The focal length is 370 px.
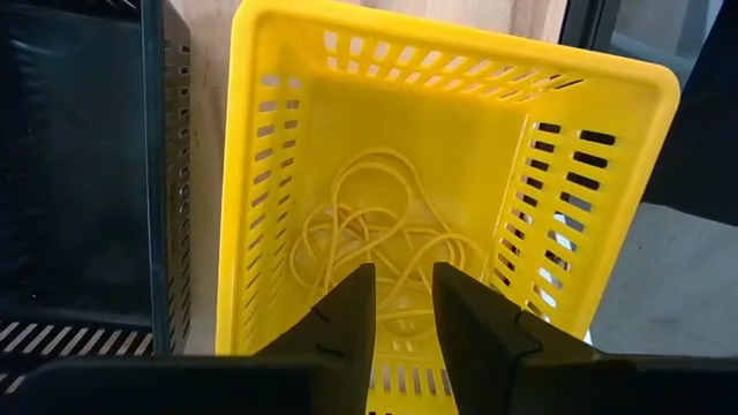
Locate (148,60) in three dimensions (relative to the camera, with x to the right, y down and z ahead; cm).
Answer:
(-5.3, -3.6, 8.8)

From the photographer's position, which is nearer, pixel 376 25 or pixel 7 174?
pixel 376 25

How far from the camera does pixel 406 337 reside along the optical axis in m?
0.18

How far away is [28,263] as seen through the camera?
0.16 meters

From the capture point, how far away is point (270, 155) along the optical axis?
0.374ft

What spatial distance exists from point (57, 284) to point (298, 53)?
5.83 inches

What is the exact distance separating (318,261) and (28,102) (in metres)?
0.12

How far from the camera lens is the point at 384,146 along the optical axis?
0.15 m

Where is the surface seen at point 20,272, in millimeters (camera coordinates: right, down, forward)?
(-151, 26, 158)

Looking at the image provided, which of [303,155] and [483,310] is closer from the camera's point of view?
[483,310]

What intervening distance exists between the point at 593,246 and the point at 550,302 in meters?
0.03

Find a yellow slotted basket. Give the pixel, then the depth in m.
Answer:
(265, 173), 0.112 m

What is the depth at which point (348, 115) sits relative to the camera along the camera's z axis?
0.475 ft

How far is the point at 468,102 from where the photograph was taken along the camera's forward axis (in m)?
0.14

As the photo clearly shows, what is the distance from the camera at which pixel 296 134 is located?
0.460 feet

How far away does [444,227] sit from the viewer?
16.1 cm

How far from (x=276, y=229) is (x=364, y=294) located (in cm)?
6.6

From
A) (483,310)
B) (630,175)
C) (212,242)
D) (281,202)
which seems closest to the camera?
(483,310)
